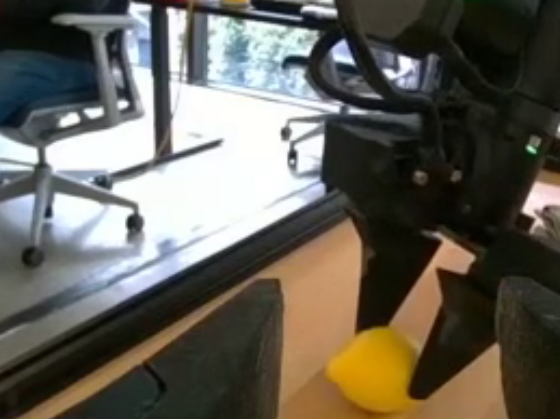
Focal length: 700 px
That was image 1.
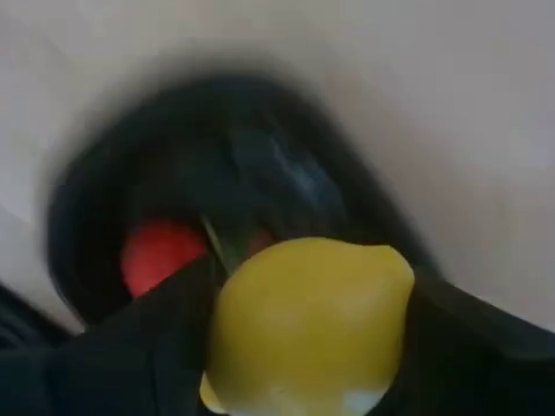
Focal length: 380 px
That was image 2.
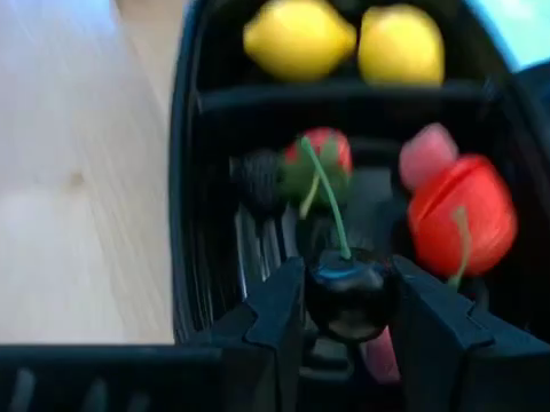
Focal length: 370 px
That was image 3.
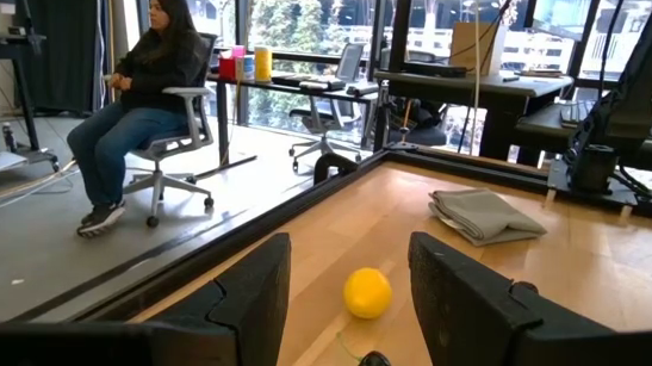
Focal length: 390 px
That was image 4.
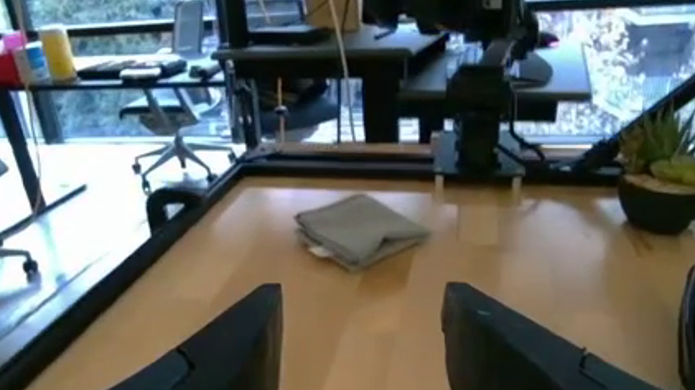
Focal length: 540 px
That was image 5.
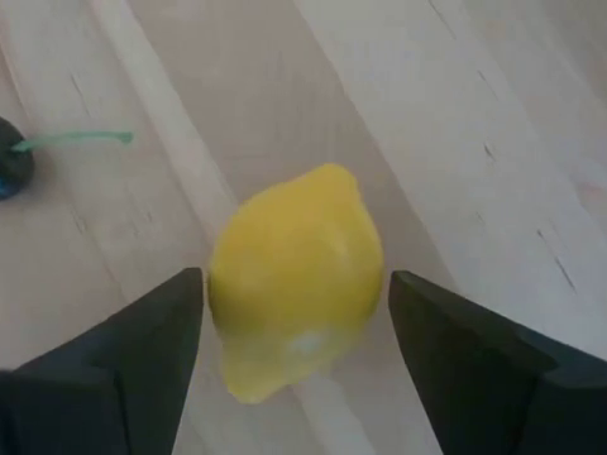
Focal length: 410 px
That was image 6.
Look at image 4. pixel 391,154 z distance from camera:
81 cm
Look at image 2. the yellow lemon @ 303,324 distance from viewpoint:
8 cm
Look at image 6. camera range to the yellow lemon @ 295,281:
10 cm
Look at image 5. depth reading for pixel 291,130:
250 cm
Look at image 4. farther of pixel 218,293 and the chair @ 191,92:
The chair @ 191,92
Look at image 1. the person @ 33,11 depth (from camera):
200 cm
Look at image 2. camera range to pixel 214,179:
20 cm
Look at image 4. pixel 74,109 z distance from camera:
362 cm
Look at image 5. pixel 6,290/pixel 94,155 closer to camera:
Pixel 6,290
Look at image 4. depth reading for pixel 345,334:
34 cm
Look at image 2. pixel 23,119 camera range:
20 cm
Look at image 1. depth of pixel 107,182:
270 cm
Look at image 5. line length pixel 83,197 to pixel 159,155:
48 cm
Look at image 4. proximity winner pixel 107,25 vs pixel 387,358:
Pixel 387,358
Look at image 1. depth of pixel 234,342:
8 cm
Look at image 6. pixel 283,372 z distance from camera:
10 cm
